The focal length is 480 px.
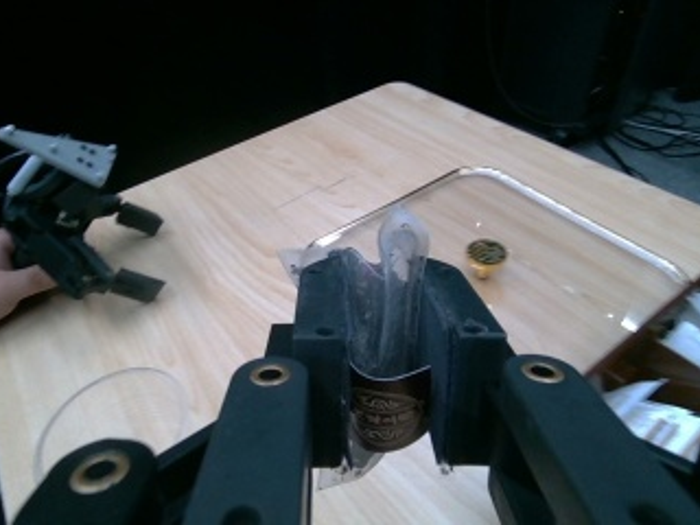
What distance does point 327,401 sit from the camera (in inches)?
3.03

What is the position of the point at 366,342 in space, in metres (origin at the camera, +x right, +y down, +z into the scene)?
(0.003, 0.017, 0.102)

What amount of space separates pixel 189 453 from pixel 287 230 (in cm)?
41.0

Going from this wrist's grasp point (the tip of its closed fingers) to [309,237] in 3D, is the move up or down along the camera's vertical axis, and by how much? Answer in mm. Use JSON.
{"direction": "up", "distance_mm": 31}

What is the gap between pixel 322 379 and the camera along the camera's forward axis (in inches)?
3.00

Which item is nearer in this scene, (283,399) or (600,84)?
(283,399)

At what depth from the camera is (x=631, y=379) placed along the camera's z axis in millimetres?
295

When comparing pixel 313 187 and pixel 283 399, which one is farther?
pixel 313 187

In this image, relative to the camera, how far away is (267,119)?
1.35m

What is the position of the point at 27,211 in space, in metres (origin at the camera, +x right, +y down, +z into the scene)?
(-0.242, -0.039, 0.348)

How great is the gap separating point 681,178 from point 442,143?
1.48 metres

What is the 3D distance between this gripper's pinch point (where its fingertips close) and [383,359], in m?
0.02

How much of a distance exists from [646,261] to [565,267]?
0.224 ft

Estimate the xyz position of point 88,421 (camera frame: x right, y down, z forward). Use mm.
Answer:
(-184, 112, 328)

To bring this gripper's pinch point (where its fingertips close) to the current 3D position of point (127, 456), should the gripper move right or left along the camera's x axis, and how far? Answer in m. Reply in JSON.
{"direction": "left", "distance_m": 0.033}

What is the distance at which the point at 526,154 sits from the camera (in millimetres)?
547

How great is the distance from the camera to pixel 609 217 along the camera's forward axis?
0.46 metres

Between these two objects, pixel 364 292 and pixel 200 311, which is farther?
pixel 200 311

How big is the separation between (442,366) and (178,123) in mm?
1212

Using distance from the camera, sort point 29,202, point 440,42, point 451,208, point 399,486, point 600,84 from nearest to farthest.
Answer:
point 399,486, point 29,202, point 451,208, point 440,42, point 600,84

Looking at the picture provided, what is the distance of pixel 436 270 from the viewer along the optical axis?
0.343ft

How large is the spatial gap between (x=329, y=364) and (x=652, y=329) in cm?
28.1

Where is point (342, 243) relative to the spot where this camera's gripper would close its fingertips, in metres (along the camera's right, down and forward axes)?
(-0.013, -0.024, 0.336)

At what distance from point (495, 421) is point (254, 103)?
1.33 meters

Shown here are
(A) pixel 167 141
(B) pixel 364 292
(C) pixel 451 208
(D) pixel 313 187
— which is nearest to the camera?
(B) pixel 364 292

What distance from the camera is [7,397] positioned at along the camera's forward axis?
1.139 ft

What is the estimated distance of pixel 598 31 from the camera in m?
1.49
